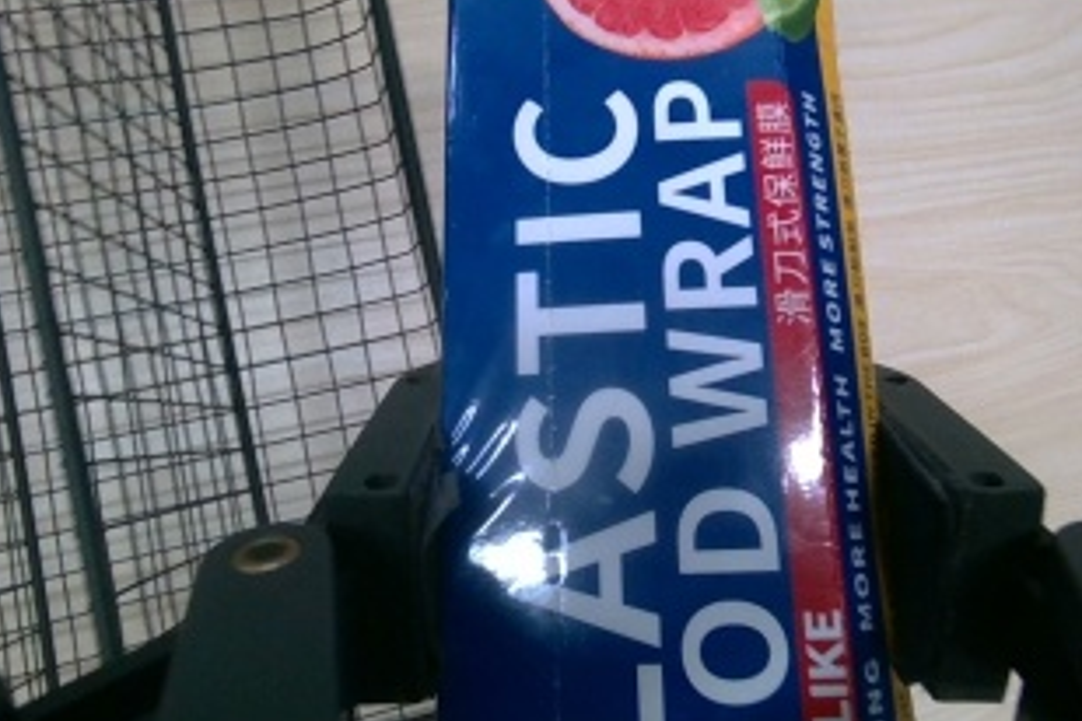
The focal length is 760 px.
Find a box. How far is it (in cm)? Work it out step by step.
Location: (660, 383)
Opposite edges: (442, 367), (849, 367)
Apparent size = 849 - 442 = 407 px
Actual size: about 4.6 cm
Distance = focal length * actual size / apparent size = 760 * 4.6 / 407 = 8.6 cm
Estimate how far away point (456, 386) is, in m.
0.088
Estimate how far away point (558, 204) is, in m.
0.091
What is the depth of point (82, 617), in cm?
25.7
